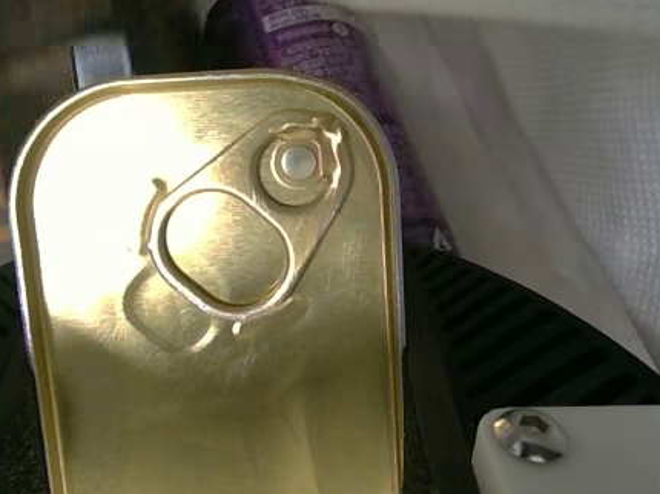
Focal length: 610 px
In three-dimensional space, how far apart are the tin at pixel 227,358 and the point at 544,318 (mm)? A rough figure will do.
47
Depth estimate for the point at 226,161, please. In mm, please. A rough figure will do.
83
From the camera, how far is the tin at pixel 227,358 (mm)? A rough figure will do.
87
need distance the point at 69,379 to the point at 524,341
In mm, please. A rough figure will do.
64
